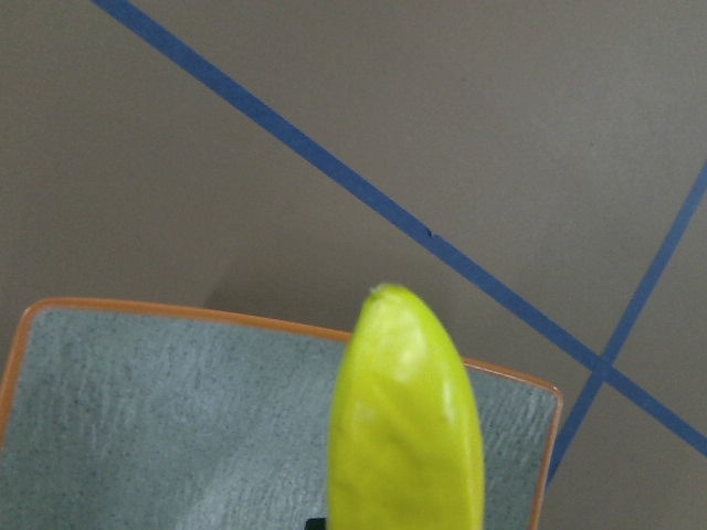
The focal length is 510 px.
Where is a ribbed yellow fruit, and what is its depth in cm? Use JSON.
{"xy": [405, 447], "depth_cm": 13.2}
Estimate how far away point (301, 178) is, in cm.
25.5
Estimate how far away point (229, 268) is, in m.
0.247
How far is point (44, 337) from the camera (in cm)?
16.7
